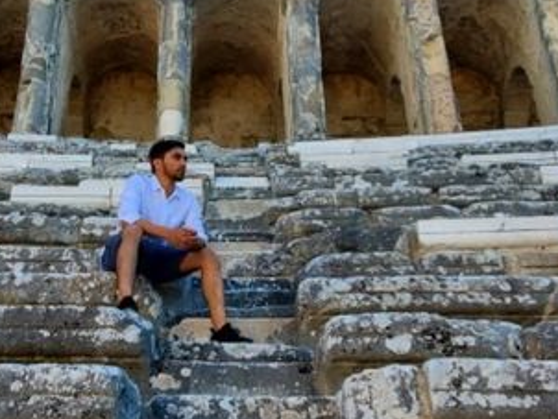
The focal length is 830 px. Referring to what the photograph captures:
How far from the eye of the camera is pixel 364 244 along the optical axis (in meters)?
4.44

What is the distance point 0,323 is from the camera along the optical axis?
281 centimetres

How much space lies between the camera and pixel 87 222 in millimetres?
4570

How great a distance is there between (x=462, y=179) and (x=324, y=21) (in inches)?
471

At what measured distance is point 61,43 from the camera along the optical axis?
14.8 meters

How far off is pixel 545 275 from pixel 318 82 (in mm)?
10648

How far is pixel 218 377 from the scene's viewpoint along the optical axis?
2990mm

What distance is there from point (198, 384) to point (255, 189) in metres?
3.45

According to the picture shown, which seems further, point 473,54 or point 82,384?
point 473,54

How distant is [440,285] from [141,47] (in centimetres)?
1592

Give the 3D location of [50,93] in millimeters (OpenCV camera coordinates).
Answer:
(-3842, -1961, 13828)

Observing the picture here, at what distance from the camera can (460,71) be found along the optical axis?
1938cm

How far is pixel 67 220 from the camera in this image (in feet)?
15.2

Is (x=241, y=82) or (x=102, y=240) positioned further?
(x=241, y=82)

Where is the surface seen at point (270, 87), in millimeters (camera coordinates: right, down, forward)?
(-199, -2843, 19285)

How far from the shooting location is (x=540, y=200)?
532 centimetres

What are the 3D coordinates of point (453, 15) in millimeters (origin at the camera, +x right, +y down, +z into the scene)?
(3671, -4091, 17532)

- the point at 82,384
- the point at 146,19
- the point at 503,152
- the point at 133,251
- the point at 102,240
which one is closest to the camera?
the point at 82,384

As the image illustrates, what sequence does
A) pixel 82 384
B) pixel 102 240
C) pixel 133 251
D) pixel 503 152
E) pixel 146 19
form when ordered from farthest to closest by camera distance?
pixel 146 19 → pixel 503 152 → pixel 102 240 → pixel 133 251 → pixel 82 384

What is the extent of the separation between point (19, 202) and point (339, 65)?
47.3ft

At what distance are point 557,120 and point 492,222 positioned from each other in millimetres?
10210

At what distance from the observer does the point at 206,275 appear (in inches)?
145
